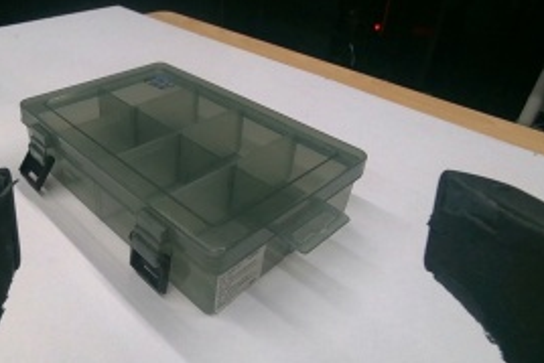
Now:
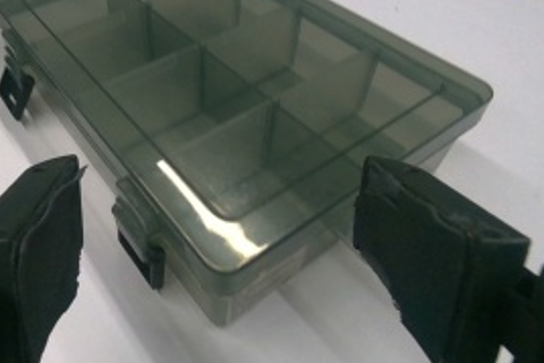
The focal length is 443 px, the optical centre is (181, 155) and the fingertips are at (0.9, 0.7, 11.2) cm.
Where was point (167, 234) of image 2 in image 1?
[174, 241]
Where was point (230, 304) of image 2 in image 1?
[218, 287]
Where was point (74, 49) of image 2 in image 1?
[90, 134]
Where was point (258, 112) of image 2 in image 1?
[224, 170]
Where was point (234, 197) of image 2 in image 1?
[217, 214]
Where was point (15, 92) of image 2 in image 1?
[36, 169]
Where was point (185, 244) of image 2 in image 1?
[189, 240]
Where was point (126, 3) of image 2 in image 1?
[119, 107]
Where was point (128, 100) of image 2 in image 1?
[138, 164]
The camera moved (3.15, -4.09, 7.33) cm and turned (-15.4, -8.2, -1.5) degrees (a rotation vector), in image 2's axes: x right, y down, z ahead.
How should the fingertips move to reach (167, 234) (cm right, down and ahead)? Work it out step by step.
Same point in image 1: (174, 241)
Lens distortion: small
Without the rotation = (174, 241) rotated by (15.4, 8.2, 1.5) degrees = (237, 121)
Parallax in y = 121 − 234 = -113 px
Pixels from centre = 121 − 155 = -34 px
Depth = (focal length × move down − pixels from centre × move ahead) / parallax = (443 × (-4.09) − (-34) × 7.33) / (-113) = (-1811.87 − (-249.22)) / (-113) = -1562.65 / (-113) = 13.8 cm
Right of the camera = (x − centre x) × depth / focal length = (167 − 181) × 13.8 / 443 = -0.4 cm
Down from the camera = (y − centre y) × depth / focal length = (234 − 155) × 13.8 / 443 = 2.5 cm
From the fingertips = (right, down, depth) − fingertips = (-0.4, 2.5, 13.8) − (0.9, 0.7, 11.2) = (-1.3, 1.8, 2.6) cm
Between the fingers? no
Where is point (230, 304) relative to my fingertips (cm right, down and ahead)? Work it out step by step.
Same point in image 1: (218, 287)
Lens distortion: small
Without the rotation = (218, 287) rotated by (15.4, 8.2, 1.5) degrees = (279, 167)
Parallax in y = 167 − 304 = -137 px
Pixels from centre = 167 − 155 = 12 px
Depth = (focal length × move down − pixels from centre × move ahead) / parallax = (443 × (-4.09) − 12 × 7.33) / (-137) = (-1811.87 − 87.96) / (-137) = -1899.83 / (-137) = 13.9 cm
Right of the camera = (x − centre x) × depth / focal length = (230 − 181) × 13.9 / 443 = 1.5 cm
Down from the camera = (y − centre y) × depth / focal length = (304 − 155) × 13.9 / 443 = 4.7 cm
From the fingertips = (right, down, depth) − fingertips = (1.5, 4.7, 13.9) − (0.9, 0.7, 11.2) = (0.6, 4.0, 2.7) cm
Between the fingers? no
